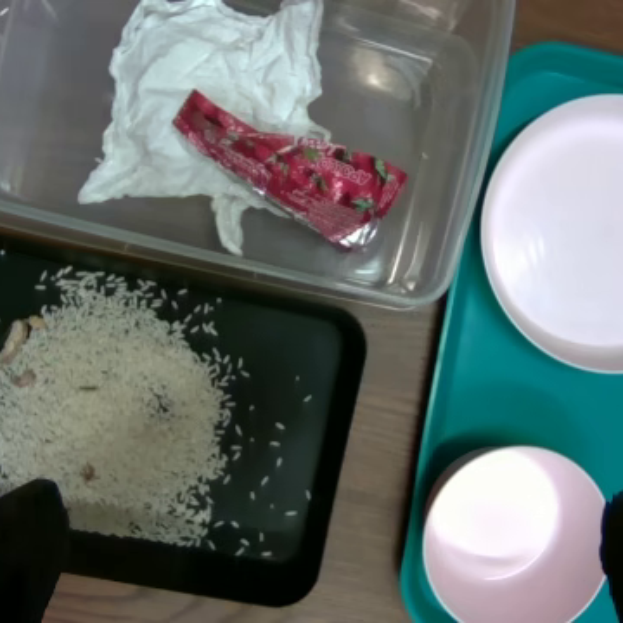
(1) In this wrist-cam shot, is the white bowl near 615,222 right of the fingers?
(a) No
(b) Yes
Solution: b
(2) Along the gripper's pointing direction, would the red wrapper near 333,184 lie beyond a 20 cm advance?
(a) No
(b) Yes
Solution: b
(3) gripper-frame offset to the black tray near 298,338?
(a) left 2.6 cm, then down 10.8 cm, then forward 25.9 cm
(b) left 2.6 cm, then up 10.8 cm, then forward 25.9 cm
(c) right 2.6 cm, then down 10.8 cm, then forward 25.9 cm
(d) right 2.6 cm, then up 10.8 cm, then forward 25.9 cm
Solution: a
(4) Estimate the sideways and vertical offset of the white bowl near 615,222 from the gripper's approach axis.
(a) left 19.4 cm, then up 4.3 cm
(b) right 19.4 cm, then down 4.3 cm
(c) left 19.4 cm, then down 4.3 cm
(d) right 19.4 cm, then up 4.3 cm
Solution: b
